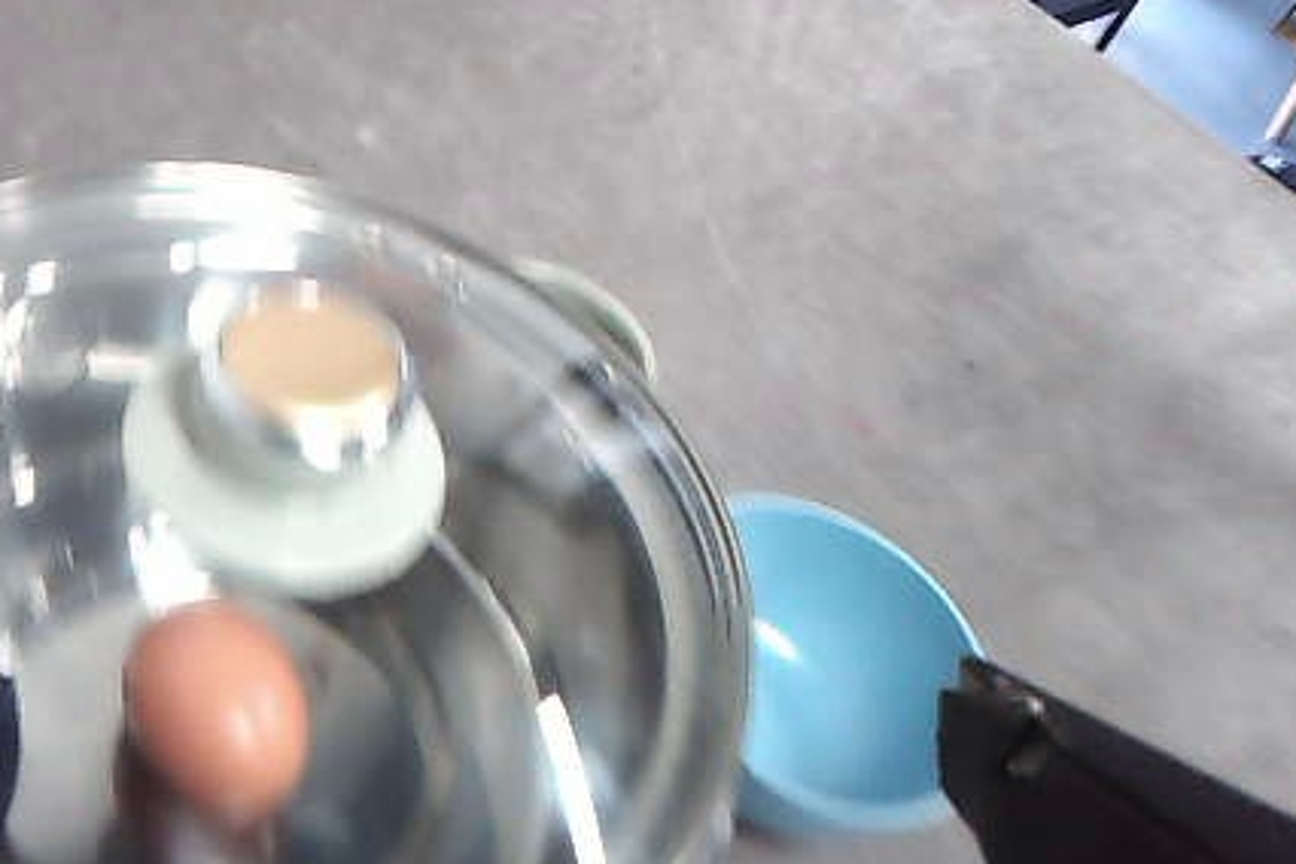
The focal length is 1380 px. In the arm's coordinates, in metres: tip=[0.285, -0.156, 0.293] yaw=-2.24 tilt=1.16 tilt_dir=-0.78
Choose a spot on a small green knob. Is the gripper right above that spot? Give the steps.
Small green knob: pixel (287, 418)
Going straight down, the gripper lands: below the picture
Offset right in the picture: about -0.019 m
Offset up in the picture: about 0.120 m
Picture right, in the arm's axes = (cos(yaw), sin(yaw)) = (cos(-2.24), sin(-2.24)) = (-0.620, -0.784)
Picture up, in the arm's axes = (-sin(yaw), cos(yaw)) = (0.784, -0.620)
Move = offset right * picture right + offset up * picture up = -0.019 * (-0.620, -0.784) + 0.120 * (0.784, -0.620) = (0.106, -0.060) m
New position = tip + move = (0.285, -0.156) + (0.106, -0.060) = (0.391, -0.216) m
Length of the move = sqrt(0.106^2 + (-0.060)^2) = 0.122 m
Lined up (within 0.02 m)? 0.122 >= 0.02, so no
